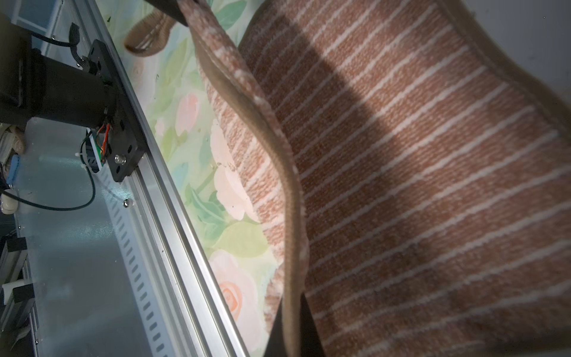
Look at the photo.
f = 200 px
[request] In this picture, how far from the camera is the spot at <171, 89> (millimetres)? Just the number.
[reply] 218
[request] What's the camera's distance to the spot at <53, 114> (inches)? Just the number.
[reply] 8.7
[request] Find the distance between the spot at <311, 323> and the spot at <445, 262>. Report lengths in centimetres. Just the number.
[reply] 7.6
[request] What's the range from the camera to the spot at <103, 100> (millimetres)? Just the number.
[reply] 245
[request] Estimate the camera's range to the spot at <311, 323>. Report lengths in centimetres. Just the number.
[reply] 7.2
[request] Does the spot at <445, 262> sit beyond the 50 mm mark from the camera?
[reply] Yes.
